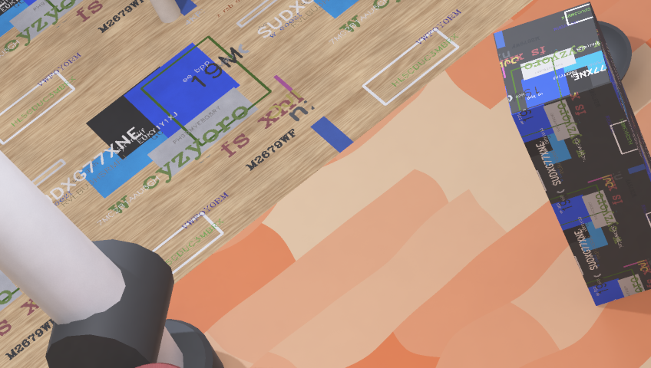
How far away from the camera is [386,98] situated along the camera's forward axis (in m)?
3.21

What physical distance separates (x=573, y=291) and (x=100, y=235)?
142.6 centimetres

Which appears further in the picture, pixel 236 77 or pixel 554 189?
pixel 236 77

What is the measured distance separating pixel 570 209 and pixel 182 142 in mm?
1539

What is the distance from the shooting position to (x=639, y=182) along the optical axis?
1.77 m

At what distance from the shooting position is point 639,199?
1.78m

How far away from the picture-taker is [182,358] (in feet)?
6.26

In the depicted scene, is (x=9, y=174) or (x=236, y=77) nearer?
(x=9, y=174)

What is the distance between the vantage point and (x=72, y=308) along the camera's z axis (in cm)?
181.6

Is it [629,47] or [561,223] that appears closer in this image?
[561,223]

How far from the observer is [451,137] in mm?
2006

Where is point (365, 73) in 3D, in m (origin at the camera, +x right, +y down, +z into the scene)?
(0.049, -0.134, 3.252)

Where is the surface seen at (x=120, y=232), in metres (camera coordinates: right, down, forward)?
(-0.245, 0.058, 3.221)

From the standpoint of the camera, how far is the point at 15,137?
339.0cm

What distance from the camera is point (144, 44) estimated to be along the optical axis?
3.42 meters

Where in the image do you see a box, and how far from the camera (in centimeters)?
(583,145), 173.9 centimeters

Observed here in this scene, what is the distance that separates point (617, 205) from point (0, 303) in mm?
1549

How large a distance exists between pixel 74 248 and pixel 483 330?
29.5cm
